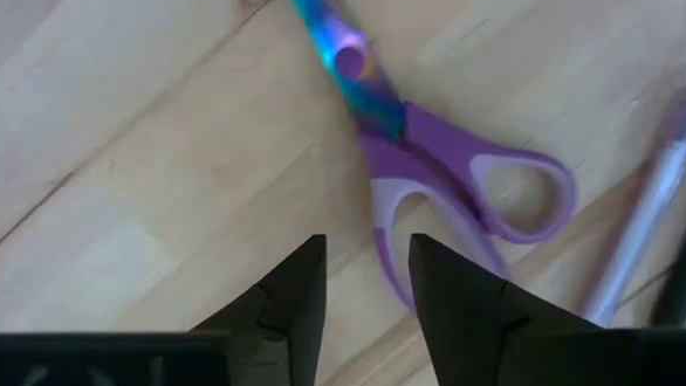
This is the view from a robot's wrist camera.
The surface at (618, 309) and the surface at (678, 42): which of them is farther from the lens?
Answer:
the surface at (618, 309)
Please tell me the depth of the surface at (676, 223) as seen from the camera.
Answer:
around 14.7 cm
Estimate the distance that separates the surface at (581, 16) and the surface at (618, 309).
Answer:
around 11.4 cm
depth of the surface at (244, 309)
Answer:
around 6.4 cm
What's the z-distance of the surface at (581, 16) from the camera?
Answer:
around 12.9 cm
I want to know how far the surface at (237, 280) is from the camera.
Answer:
around 14.6 cm
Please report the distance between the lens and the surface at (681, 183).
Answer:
around 14.3 cm
